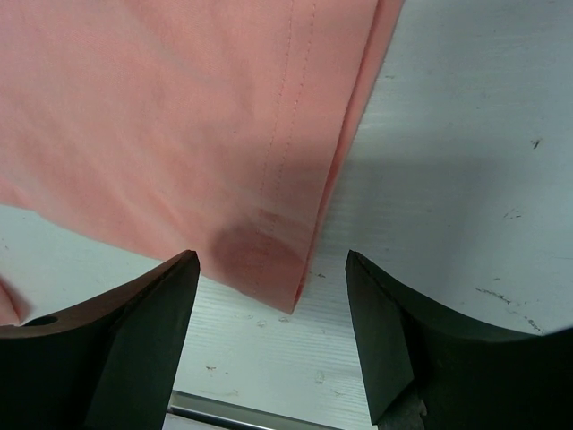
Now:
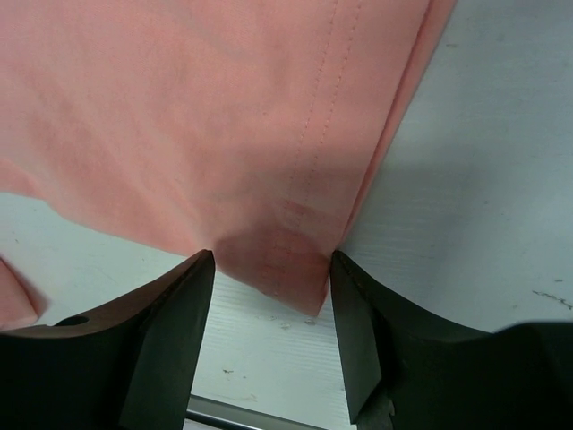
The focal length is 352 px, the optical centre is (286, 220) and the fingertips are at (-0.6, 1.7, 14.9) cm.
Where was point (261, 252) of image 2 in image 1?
[240, 254]
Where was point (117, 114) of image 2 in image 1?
[101, 132]
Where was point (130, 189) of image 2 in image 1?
[115, 199]
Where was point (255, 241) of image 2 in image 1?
[235, 244]
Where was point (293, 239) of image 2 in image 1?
[269, 241]
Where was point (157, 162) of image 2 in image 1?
[139, 175]
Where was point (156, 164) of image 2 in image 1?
[139, 176]
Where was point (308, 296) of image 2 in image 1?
[284, 296]
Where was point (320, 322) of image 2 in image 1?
[293, 319]
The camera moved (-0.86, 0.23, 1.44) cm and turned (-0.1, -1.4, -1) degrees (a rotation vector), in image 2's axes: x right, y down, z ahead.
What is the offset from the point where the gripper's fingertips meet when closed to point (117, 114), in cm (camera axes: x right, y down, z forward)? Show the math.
Match in image 1: (101, 132)
Lens distortion: small
Without the rotation = (101, 132) rotated by (0.1, 1.4, 1) degrees = (113, 129)
Disparity in y = 129 - 114 = 15 px
Pixels from centre = 129 - 220 = -91 px
Depth = (focal length * move down - pixels from centre * move ahead) / disparity = (352 * 0.23 - (-91) * 1.44) / 15 = (80.96 - (-131.04)) / 15 = 212 / 15 = 14.1 cm
Right of the camera = (x - centre x) * depth / focal length = (117 - 286) * 14.1 / 352 = -6.8 cm
Down from the camera = (y - centre y) * depth / focal length = (114 - 220) * 14.1 / 352 = -4.2 cm
Offset = (right, down, depth) - fingertips = (-6.8, -4.2, 14.1) - (-0.6, 1.7, 14.9) = (-6.2, -5.9, -0.8) cm
Is that point where the fingertips would close? no
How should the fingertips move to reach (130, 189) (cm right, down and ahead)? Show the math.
Match in image 1: (115, 199)
Lens distortion: small
Without the rotation = (115, 199) rotated by (0.1, 1.4, 1) degrees = (126, 196)
Disparity in y = 196 - 189 = 7 px, too small to triangulate
Depth by eye: about 15.9 cm
Right of the camera = (x - centre x) * depth / focal length = (130 - 286) * 15.9 / 352 = -7.0 cm
Down from the camera = (y - centre y) * depth / focal length = (189 - 220) * 15.9 / 352 = -1.4 cm
Offset = (right, down, depth) - fingertips = (-7.0, -1.4, 15.9) - (-0.6, 1.7, 14.9) = (-6.4, -3.1, 1.0) cm
Is that point where the fingertips would close? no
